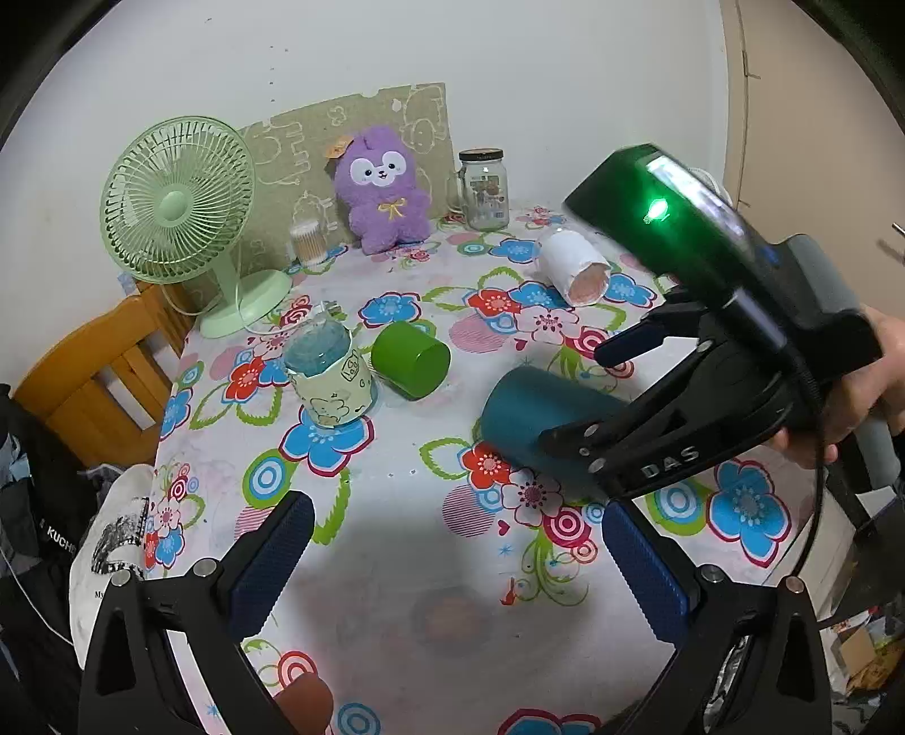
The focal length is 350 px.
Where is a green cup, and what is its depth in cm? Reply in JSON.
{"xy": [406, 355], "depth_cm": 27.1}
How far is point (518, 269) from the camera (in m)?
0.443
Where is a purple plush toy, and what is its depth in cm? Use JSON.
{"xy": [375, 172], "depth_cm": 46.4}
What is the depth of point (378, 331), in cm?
37.7
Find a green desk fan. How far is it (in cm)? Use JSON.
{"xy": [186, 223], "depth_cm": 28.0}
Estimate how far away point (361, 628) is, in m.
0.173
